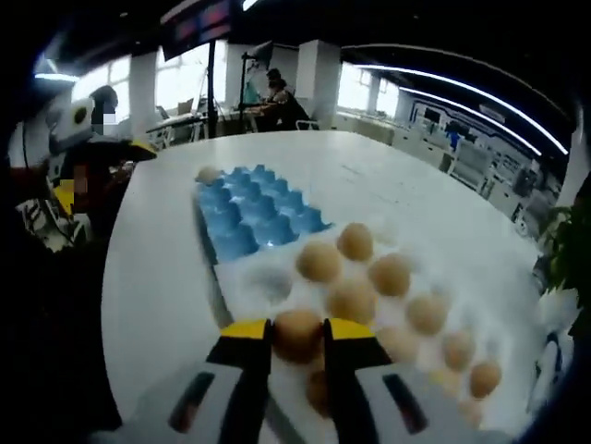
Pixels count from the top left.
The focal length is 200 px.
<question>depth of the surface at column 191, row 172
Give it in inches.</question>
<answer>Roughly 16 inches</answer>
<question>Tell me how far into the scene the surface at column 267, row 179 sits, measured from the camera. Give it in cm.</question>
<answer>Roughly 34 centimeters</answer>
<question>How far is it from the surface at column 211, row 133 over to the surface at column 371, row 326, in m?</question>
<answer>Roughly 1.07 meters</answer>
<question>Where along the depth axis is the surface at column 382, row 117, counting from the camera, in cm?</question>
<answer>Roughly 514 centimeters</answer>
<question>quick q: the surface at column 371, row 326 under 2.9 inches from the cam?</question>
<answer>No</answer>
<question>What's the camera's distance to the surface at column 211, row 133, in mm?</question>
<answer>Roughly 865 millimeters</answer>
